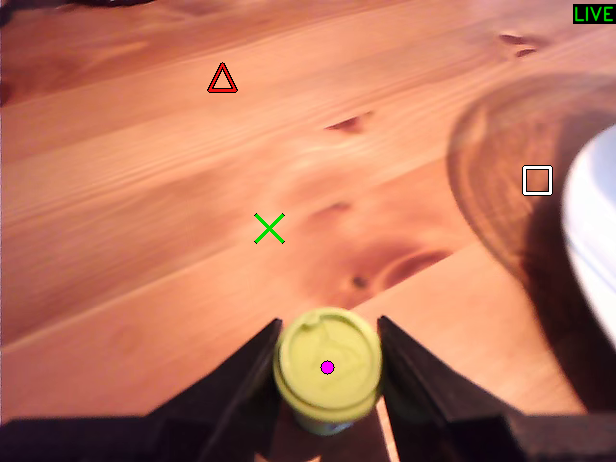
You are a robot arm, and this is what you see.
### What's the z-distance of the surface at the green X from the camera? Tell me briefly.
0.179m or so.

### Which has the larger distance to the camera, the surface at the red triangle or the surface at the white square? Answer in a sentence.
The surface at the red triangle is the farther one.

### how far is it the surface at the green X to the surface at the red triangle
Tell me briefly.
Around 0.116m, point to point.

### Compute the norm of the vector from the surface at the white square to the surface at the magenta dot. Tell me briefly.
Close to 0.150m.

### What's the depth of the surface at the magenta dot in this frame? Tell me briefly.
Maybe 0.108m.

